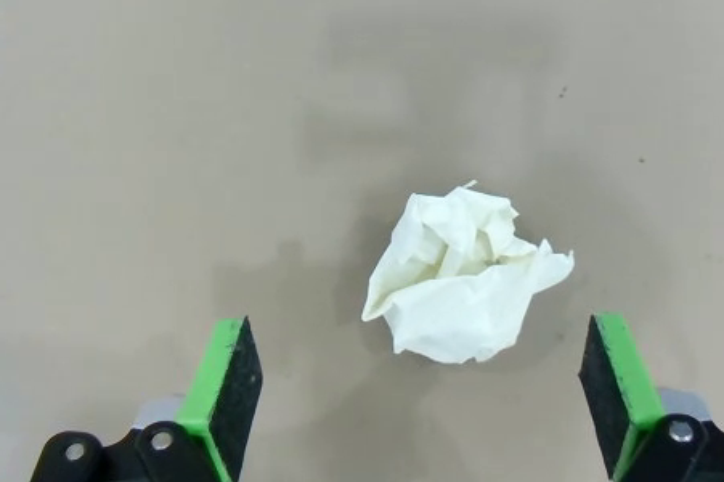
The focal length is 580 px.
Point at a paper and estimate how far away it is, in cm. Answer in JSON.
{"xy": [456, 280], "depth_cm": 17.4}
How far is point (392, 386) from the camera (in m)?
0.20
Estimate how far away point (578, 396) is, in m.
0.20
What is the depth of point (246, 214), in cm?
20.0
